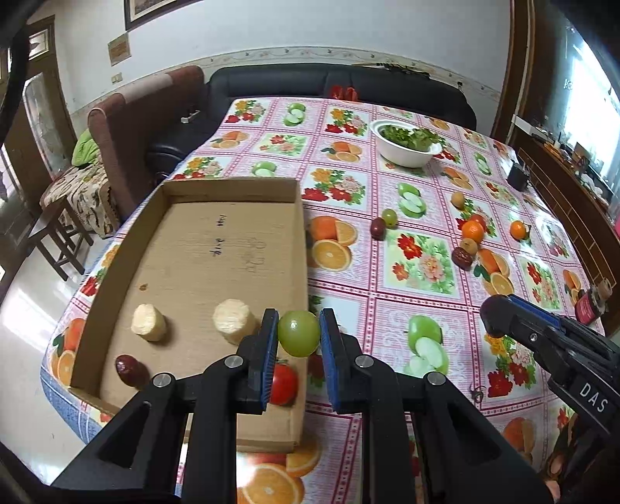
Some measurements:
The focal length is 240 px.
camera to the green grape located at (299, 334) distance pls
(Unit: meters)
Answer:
0.110
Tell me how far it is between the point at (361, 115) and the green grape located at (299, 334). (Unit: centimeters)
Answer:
55.5
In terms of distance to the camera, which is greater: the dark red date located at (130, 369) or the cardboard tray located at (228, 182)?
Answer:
cardboard tray
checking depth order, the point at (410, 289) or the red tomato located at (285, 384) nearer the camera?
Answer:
red tomato located at (285, 384)
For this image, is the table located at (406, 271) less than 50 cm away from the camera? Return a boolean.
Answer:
True
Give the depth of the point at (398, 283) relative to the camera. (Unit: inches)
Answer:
9.7
